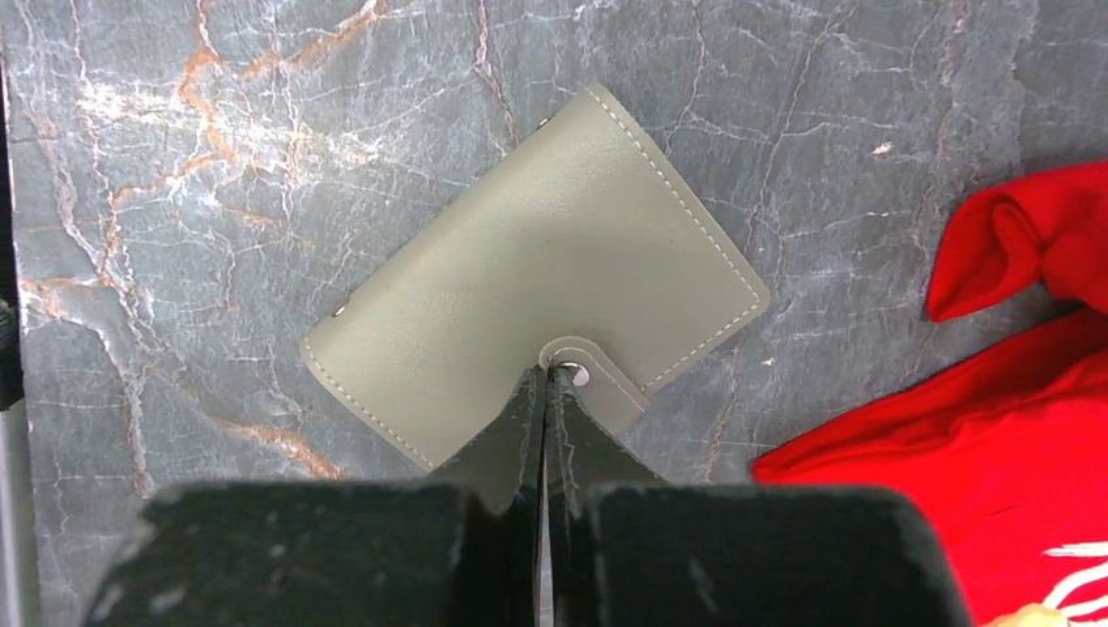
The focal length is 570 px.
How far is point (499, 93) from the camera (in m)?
0.145
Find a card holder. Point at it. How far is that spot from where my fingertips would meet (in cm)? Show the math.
Where the fingertips would meet: pixel (545, 379), depth ≈ 15.0 cm
Card holder: pixel (575, 267), depth ≈ 14.5 cm
Ahead = object depth - fingertip depth = 14.5 - 15.0 = -0.5 cm
Right of the fingertips ≈ 0.8 cm
Down from the fingertips ≈ -2.9 cm
Total distance = √(ahead² + right² + down²) = √((-0.5)² + 0.8² + (-2.9)²) = 3.0 cm
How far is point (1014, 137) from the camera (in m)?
0.169
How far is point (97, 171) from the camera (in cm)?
13.9
